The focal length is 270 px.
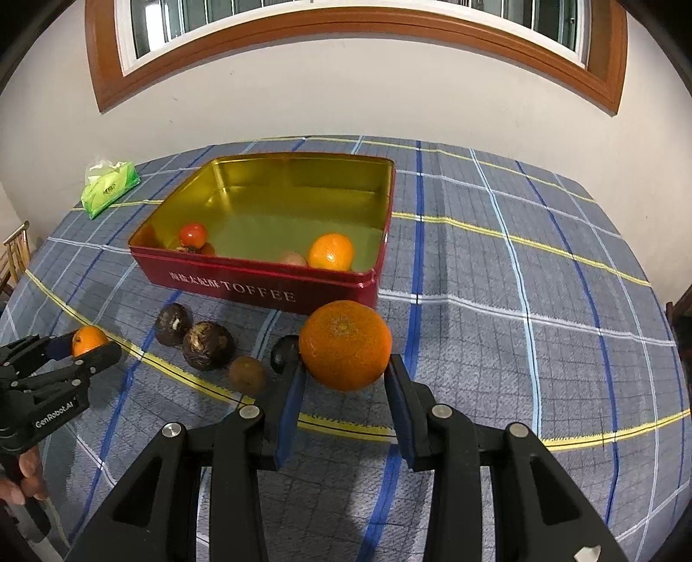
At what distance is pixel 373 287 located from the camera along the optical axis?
0.544ft

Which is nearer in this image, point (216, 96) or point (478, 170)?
point (478, 170)

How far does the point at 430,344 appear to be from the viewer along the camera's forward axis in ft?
0.580

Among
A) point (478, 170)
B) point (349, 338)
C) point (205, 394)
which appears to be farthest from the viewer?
point (478, 170)

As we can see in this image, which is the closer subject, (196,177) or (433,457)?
(433,457)

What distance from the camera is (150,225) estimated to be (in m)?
0.213

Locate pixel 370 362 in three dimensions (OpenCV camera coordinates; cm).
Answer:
(1.0, 2.7, 10.3)

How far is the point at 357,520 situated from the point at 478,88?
699 mm

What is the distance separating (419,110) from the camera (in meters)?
0.467

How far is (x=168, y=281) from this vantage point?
0.681 feet

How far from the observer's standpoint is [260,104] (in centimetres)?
49.5

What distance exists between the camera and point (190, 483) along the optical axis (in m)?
0.052

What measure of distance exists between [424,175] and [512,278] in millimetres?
196

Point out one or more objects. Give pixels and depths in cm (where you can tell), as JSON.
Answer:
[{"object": "pale fruit", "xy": [293, 259]}, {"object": "red toffee tin", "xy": [259, 276], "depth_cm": 17.0}, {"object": "red tomato", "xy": [192, 234], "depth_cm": 22.6}]

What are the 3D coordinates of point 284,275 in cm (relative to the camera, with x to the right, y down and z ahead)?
(-3.8, -1.1, 16.4)

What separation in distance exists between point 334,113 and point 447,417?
24.52 inches

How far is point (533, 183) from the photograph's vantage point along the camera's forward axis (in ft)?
1.151

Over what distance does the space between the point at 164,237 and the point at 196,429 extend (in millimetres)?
250
